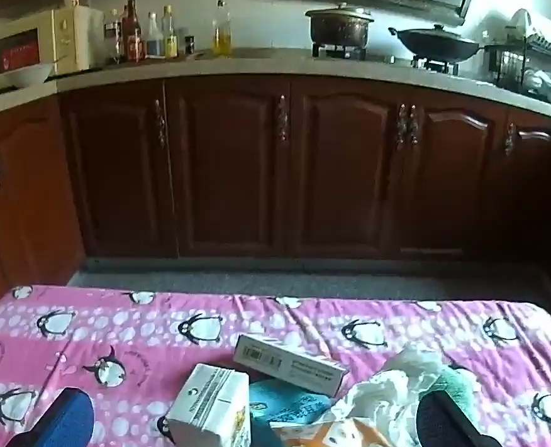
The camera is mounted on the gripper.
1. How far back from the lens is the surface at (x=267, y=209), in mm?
Around 1356 mm.
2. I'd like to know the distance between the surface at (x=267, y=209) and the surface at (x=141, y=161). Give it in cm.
Around 46.2 cm.
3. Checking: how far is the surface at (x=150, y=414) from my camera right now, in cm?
Around 31.4 cm.
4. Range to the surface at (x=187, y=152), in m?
Around 1.253 m.
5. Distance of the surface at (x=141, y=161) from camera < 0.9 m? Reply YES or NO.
NO.
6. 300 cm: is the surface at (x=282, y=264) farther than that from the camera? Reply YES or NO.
NO.
